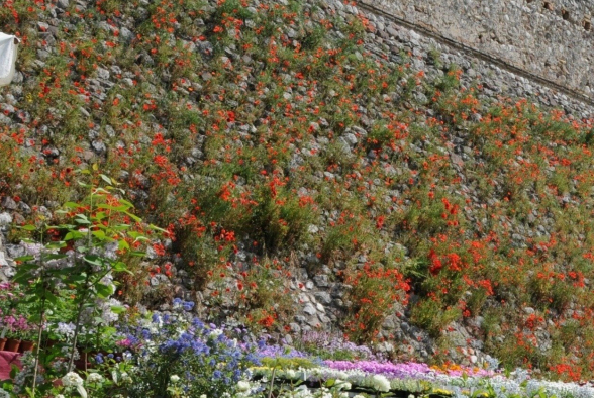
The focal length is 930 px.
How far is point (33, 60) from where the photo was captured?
9158mm

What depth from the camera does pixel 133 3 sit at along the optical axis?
10330 millimetres

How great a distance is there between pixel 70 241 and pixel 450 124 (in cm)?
847

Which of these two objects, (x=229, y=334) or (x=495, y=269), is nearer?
(x=229, y=334)

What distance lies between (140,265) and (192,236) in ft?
2.01

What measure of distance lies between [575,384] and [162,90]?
5.38 m

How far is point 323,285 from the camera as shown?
31.5 ft

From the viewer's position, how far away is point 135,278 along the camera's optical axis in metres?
8.41

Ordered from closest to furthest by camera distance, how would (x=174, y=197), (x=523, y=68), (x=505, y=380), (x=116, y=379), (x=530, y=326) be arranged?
1. (x=116, y=379)
2. (x=505, y=380)
3. (x=174, y=197)
4. (x=530, y=326)
5. (x=523, y=68)

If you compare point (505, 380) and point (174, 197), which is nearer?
point (505, 380)

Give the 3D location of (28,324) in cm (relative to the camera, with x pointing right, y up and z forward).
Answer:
(-154, -72, 560)

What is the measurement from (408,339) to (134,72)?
13.1ft

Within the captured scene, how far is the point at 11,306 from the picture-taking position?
16.6ft

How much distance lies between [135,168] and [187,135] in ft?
2.70

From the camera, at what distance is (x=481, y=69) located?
14187 millimetres

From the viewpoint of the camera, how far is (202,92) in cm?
1025

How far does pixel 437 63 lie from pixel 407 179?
2.79 metres

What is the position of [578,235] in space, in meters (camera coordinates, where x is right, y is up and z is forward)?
(4.05, -0.53, 13.13)

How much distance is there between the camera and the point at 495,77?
47.1 ft

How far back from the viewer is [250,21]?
1128cm

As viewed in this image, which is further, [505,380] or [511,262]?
[511,262]

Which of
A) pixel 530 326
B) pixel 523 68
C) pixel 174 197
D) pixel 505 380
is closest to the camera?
pixel 505 380

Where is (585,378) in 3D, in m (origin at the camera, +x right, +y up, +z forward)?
(3.46, -2.16, 10.96)
